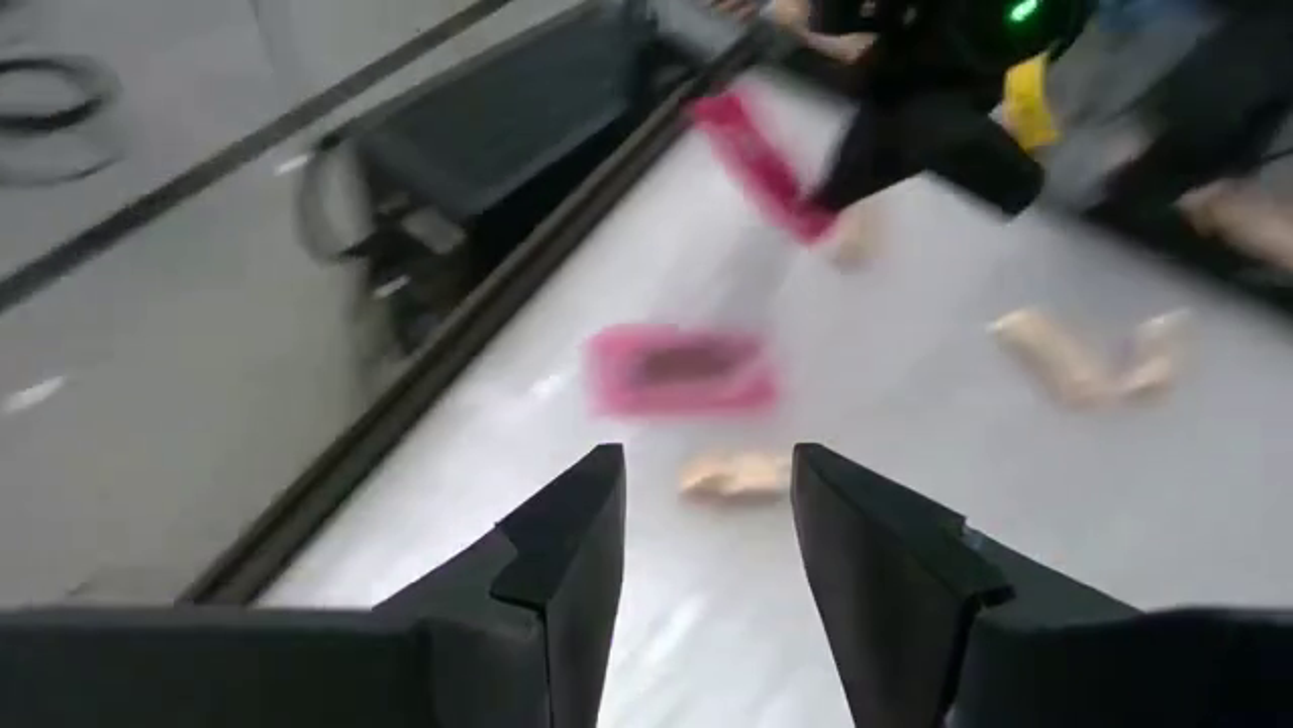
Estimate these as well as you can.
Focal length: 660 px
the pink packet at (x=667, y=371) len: 11 cm.
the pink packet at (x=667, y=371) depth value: 39 cm.
